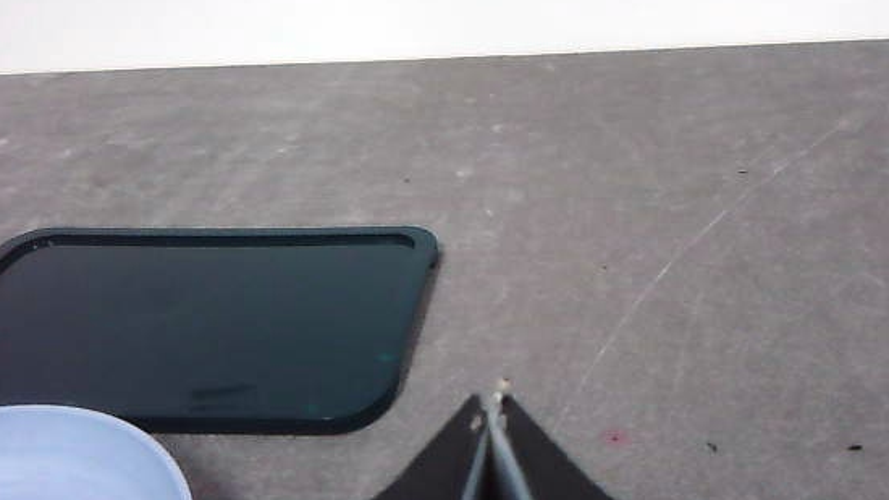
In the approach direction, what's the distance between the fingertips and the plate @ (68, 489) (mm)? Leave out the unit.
133
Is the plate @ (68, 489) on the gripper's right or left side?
left
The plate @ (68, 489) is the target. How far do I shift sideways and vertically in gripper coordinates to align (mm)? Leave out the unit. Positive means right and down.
(-165, 110)
